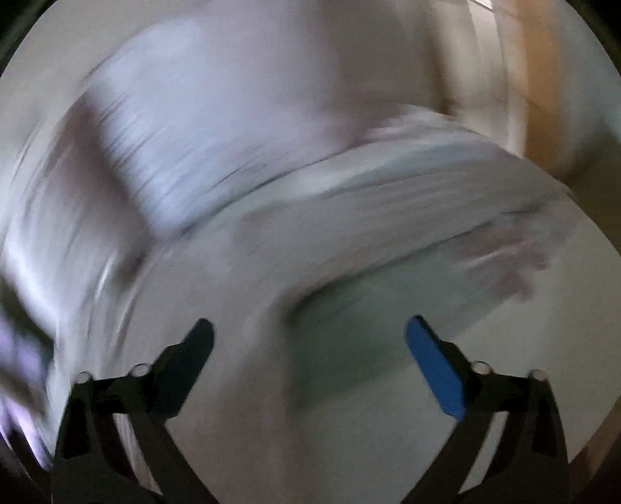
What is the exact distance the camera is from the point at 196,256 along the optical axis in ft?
0.98

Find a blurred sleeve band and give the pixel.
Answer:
(407, 186)

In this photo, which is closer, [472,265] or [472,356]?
[472,356]

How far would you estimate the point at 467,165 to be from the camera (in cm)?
23.7

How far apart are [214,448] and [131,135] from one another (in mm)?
399

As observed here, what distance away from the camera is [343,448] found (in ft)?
0.41

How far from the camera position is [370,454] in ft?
0.38

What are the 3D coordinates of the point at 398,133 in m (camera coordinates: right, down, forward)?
(0.133, -0.185, 0.318)

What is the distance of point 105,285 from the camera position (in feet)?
1.08

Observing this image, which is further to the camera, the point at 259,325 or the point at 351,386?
the point at 259,325

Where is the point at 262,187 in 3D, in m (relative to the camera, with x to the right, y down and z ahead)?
(-0.069, -0.095, 0.329)

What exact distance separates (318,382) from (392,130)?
0.36 meters

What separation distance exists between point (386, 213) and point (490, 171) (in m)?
0.15

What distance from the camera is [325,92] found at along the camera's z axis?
0.28m

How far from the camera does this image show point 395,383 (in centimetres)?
14.4

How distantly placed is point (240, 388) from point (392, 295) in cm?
14.6

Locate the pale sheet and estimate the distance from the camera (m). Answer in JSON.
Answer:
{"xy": [349, 406], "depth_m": 0.146}

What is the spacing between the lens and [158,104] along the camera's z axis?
0.745 ft

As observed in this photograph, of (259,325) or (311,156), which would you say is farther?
(311,156)
